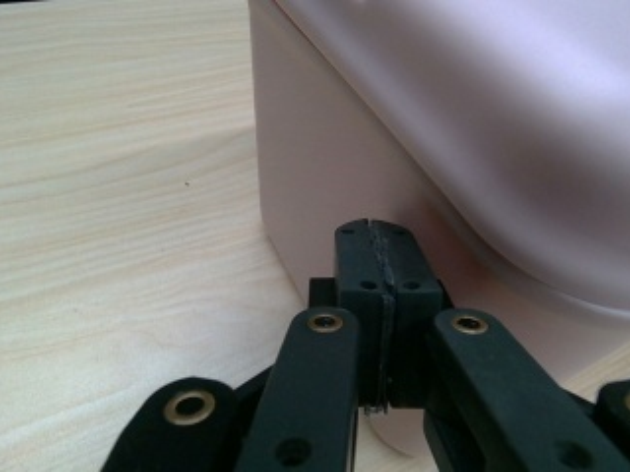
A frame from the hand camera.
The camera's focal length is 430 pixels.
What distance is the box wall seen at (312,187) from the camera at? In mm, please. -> Its depth is about 163 mm.
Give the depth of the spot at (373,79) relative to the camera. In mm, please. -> Estimated at 88 mm.
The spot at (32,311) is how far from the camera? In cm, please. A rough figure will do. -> 19 cm from the camera.
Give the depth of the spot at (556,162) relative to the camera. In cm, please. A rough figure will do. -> About 7 cm.
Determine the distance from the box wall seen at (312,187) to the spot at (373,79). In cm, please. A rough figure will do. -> Around 8 cm, point to point.
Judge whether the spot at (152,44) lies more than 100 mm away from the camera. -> Yep
